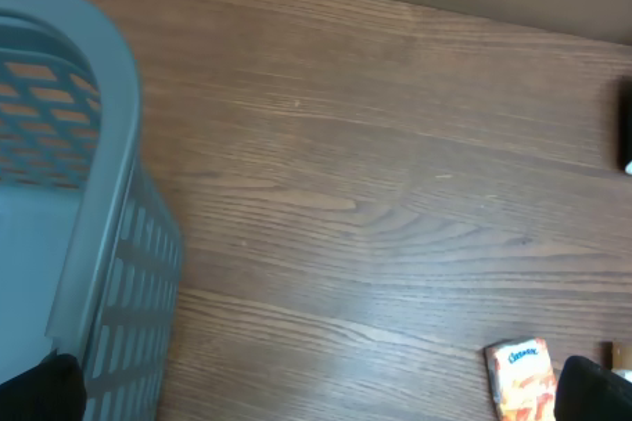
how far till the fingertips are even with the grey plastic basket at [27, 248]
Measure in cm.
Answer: 30.1
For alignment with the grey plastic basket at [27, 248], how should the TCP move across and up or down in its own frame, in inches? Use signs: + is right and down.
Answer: [-10.8, 5.5]
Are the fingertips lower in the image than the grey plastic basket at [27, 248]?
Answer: yes
